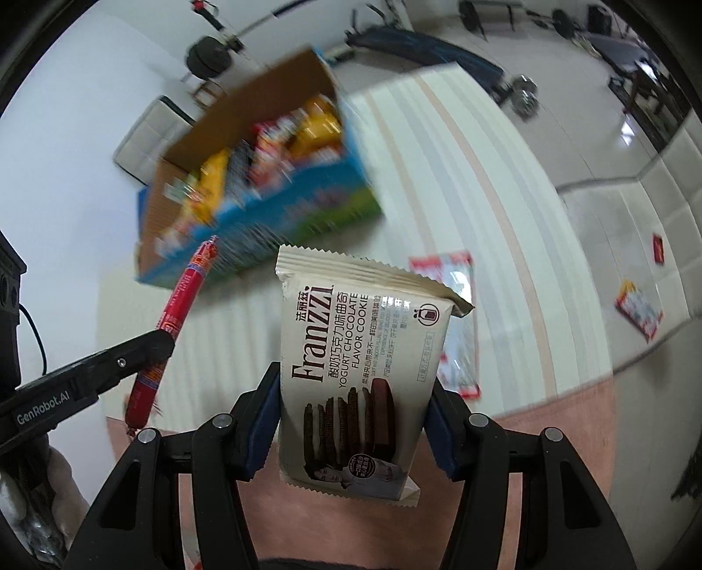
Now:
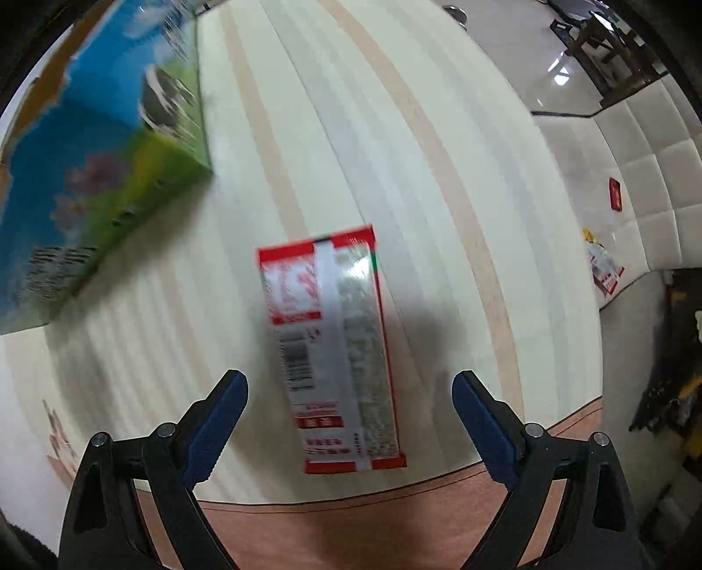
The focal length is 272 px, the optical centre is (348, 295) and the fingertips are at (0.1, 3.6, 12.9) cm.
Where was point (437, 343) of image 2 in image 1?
[500, 318]
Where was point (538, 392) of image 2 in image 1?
[561, 357]
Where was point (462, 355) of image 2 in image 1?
[514, 325]
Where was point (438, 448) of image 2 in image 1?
[500, 392]
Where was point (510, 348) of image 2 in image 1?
[541, 323]
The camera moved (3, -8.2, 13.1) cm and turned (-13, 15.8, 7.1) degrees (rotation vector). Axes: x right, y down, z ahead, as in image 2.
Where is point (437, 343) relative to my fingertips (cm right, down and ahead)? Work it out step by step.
In image 1: (500, 318)
Lens distortion: significant, but it mostly cancels in the depth
With the camera's turn undone = (500, 318) rotated by (13, -15.8, -7.1) degrees = (412, 244)
Disparity in y = 244 - 343 = -99 px
Pixels from centre = 244 - 295 = -51 px
Depth = (focal length × move down - pixels from centre × move ahead) / disparity = (272 × (-8.2) - (-51) × 13.1) / (-99) = (-2230.4 - (-668.1)) / (-99) = -1562.3 / (-99) = 15.8 cm
Right of the camera ≈ 5.4 cm
Down from the camera ≈ 2.9 cm
From the fingertips = (right, down, depth) - fingertips = (5.4, 2.9, 15.8) - (0.1, 3.6, 12.9) = (5.3, -0.7, 2.9) cm
If I closed now, would that point be between the fingertips? no
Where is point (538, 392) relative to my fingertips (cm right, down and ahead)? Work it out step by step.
In image 1: (561, 357)
Lens distortion: too large to triangulate
Estimated depth ≈ 14.9 cm
Right of the camera ≈ 13.4 cm
Down from the camera ≈ 6.9 cm
From the fingertips = (right, down, depth) - fingertips = (13.4, 6.9, 14.9) - (0.1, 3.6, 12.9) = (13.3, 3.3, 2.0) cm
If I closed now, would that point be between the fingertips? no
